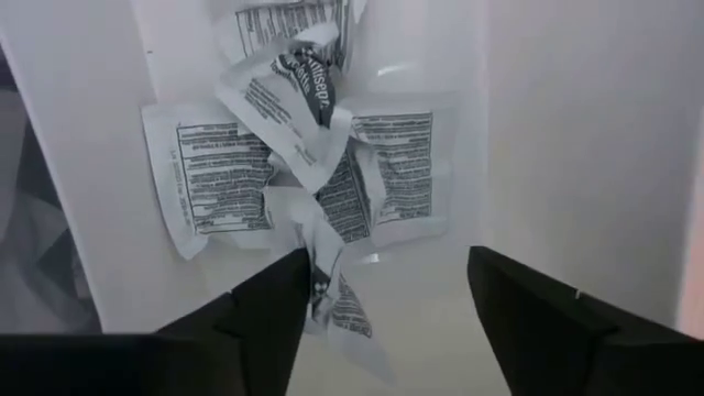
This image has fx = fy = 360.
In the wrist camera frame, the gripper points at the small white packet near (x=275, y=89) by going up.
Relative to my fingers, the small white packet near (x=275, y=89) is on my left.
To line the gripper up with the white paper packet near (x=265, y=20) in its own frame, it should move 40 millimetres to the left and 71 millimetres up.
